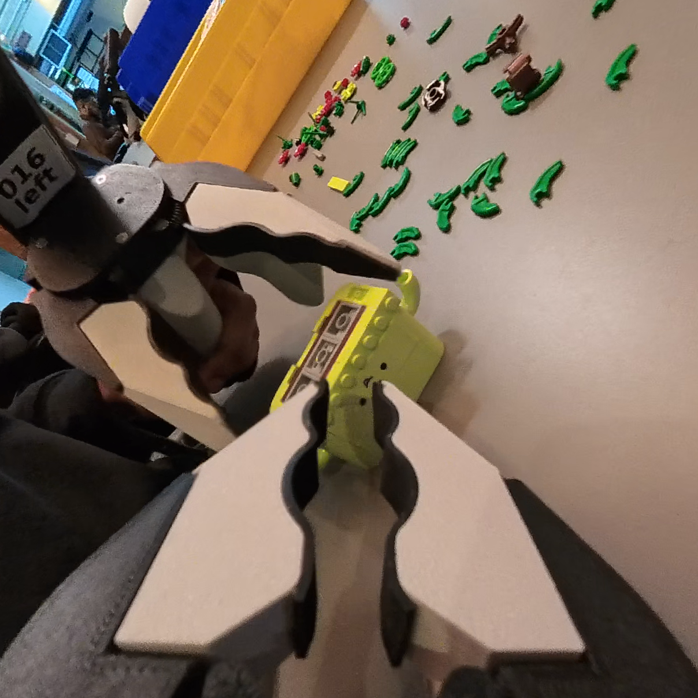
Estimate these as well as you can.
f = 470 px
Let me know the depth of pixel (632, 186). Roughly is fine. 17 cm.
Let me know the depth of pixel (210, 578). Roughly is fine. 7 cm.
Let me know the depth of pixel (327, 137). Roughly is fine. 44 cm.
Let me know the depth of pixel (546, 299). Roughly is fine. 17 cm.
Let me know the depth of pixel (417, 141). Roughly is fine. 31 cm.
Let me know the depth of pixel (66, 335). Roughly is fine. 20 cm.
